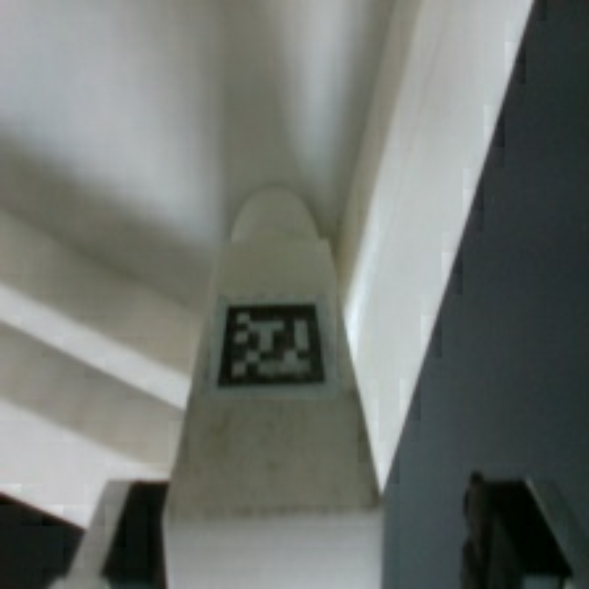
Calculate the distance from the point at [324, 319] to the point at [461, 440]. Use millimetres.
Somewhere around 104 mm.
Please report the distance between the lens and the point at [324, 319]. Use millimetres.
91 mm from the camera.
Determine whether the point at [274, 264] is positioned farther from the camera than the point at [461, 440]. Return a boolean.
false
How far is the point at [506, 122] from where the picture was taken in millimetres?
142 mm from the camera.
I'd like the distance from the camera to the point at [88, 416]. Use millimetres.
Its depth is about 137 mm.
How far is the point at [159, 448] from where the picture was taken in millimetres?
The camera is 141 mm from the point at [159, 448].
distance camera the point at [280, 80]
Use millimetres.
Roughly 134 mm from the viewpoint.
Distance of the point at [88, 416] relative to the point at [506, 122] in millimetres?
The distance is about 151 mm.
